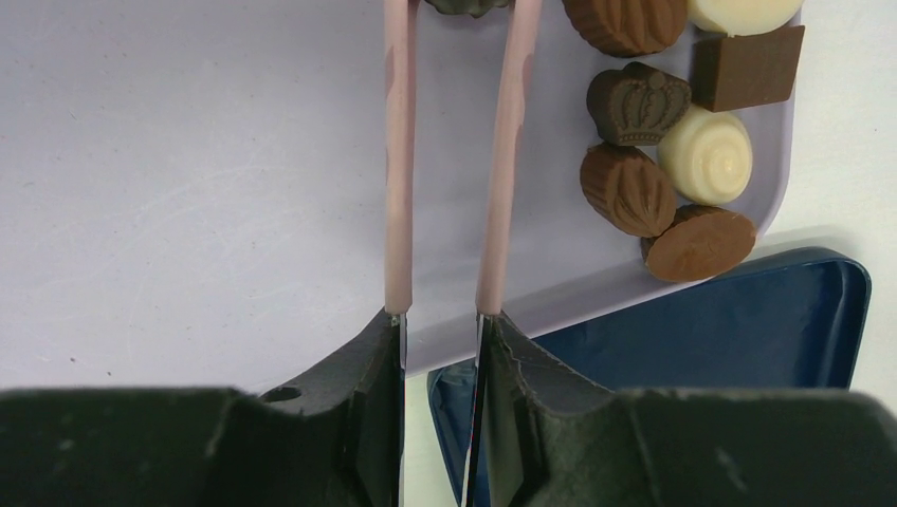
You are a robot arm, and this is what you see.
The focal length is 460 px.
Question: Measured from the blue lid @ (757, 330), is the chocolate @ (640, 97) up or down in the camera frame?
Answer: Up.

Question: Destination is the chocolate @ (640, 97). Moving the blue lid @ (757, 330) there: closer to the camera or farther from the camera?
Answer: Closer.

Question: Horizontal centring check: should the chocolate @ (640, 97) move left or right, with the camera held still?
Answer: Left.

